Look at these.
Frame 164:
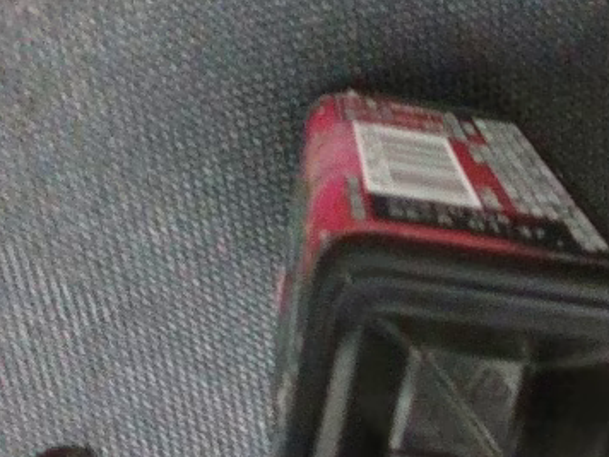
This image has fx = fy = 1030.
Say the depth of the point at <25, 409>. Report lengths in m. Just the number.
0.208
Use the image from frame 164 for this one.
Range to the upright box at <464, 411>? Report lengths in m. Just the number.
0.120
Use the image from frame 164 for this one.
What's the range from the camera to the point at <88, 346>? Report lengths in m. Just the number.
0.204
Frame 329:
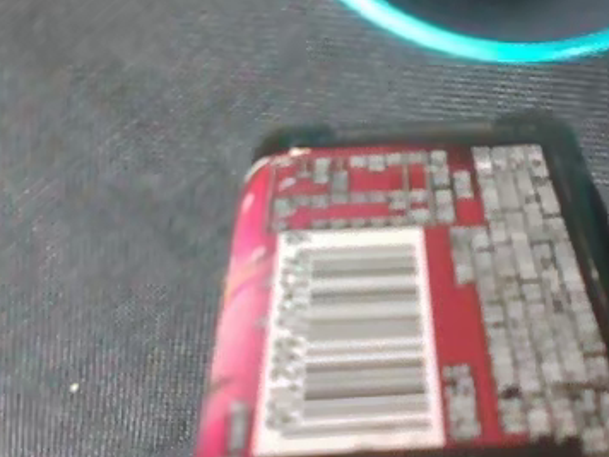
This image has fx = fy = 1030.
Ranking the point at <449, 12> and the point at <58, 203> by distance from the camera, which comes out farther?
point at <58, 203>
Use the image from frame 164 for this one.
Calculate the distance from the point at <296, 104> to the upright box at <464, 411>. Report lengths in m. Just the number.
0.083
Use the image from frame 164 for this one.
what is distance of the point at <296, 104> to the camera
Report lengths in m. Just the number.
0.188
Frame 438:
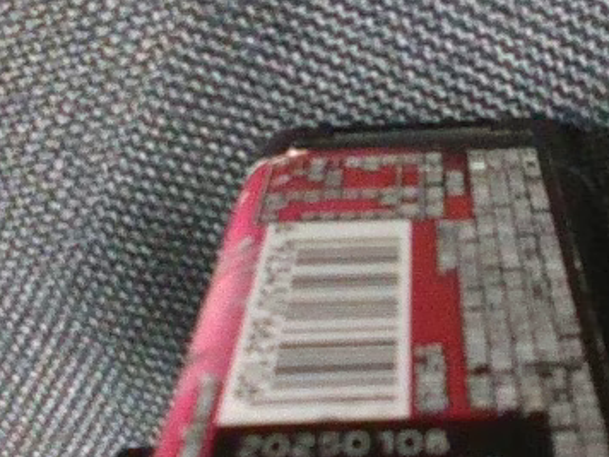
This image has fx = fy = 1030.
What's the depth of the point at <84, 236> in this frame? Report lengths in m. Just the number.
0.140
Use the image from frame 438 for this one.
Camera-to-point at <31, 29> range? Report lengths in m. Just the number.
0.127
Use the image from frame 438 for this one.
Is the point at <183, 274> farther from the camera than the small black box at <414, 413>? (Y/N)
Y
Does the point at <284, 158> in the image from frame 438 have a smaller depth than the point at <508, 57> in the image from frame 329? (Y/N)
Y
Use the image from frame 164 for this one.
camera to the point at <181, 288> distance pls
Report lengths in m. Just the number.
0.200
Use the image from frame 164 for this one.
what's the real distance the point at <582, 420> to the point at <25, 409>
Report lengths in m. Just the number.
0.125
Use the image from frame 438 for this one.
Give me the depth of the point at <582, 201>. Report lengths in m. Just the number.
0.114
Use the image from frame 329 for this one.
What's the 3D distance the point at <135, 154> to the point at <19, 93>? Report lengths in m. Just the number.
0.034
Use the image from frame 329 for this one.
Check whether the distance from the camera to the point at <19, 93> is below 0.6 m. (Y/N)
Y
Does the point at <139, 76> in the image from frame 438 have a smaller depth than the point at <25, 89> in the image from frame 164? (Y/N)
Y
